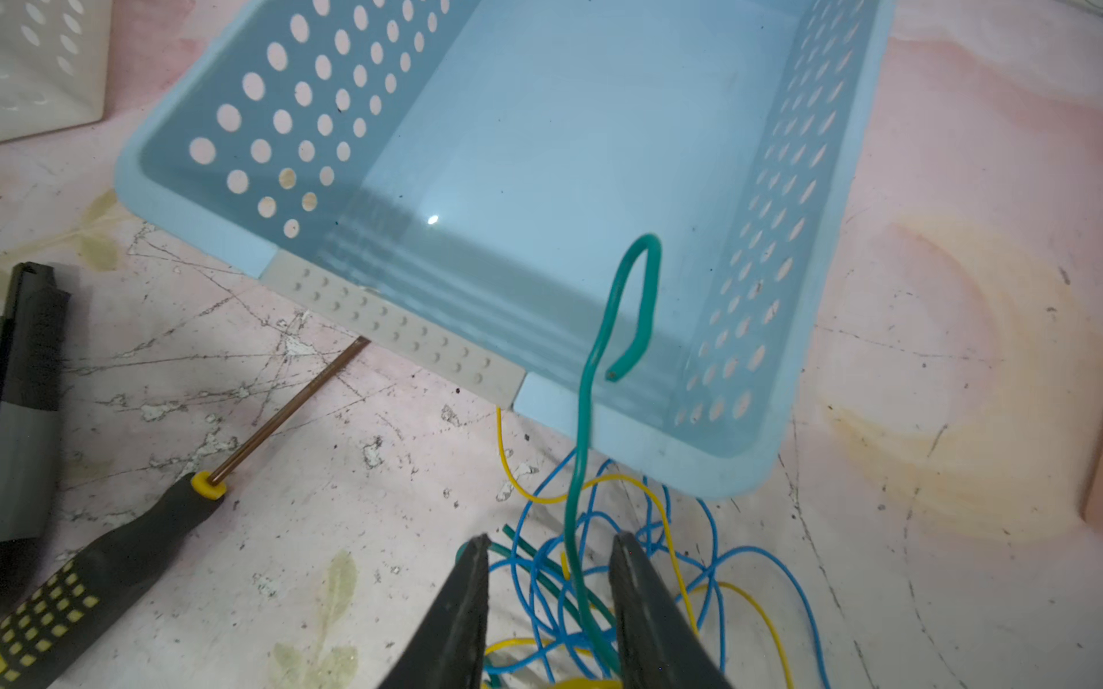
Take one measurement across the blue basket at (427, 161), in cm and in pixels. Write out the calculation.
True size ≈ 21.1 cm
Opposite edges: (181, 81), (830, 257)
Size in the image = sqrt((830 - 181)^2 + (257 - 81)^2) = 672 px
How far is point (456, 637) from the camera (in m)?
0.06
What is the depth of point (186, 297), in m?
0.20
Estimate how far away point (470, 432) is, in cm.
17.9
